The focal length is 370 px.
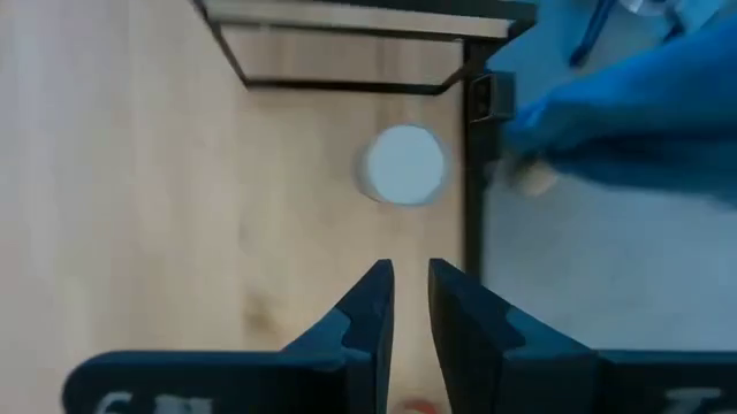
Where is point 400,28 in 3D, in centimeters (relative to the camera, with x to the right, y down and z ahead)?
(1.7, -11.2, 22.8)

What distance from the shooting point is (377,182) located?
0.991 feet

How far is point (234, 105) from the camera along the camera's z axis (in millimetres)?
369

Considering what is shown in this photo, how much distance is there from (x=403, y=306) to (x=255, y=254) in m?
0.17

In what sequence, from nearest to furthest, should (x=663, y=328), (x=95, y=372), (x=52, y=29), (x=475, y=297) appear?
(x=95, y=372) < (x=475, y=297) < (x=52, y=29) < (x=663, y=328)

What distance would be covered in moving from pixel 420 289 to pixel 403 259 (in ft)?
0.13

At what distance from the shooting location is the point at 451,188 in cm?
41.7

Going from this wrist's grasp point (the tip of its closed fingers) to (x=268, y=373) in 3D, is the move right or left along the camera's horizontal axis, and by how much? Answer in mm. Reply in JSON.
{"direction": "left", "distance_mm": 20}

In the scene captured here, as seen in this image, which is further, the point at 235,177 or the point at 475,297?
the point at 235,177

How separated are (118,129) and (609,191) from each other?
1.800ft

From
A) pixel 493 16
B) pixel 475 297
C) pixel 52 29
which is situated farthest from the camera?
pixel 52 29

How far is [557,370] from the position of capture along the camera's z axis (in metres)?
0.04

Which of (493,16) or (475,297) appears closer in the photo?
(475,297)

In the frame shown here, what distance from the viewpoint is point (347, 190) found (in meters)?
0.40

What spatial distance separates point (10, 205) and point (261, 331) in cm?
25.9

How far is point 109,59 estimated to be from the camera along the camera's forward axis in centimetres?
34.7

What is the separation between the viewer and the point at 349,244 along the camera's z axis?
0.40 metres

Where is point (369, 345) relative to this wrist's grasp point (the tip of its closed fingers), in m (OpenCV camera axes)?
(-0.011, 0.002, -0.050)

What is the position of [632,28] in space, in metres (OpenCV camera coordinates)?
(0.319, -0.224, 0.450)

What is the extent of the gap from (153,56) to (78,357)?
0.30 meters

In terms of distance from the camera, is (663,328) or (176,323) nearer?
(176,323)

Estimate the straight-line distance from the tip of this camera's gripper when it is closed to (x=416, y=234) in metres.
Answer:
0.31

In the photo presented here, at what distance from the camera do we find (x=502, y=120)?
36.7 centimetres

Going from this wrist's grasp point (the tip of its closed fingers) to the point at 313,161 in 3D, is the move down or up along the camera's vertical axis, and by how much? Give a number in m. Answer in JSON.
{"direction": "up", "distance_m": 0.071}

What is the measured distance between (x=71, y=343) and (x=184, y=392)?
1.420 feet

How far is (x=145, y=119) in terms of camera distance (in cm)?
35.6

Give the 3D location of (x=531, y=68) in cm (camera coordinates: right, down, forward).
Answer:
(18.4, -16.5, 42.8)
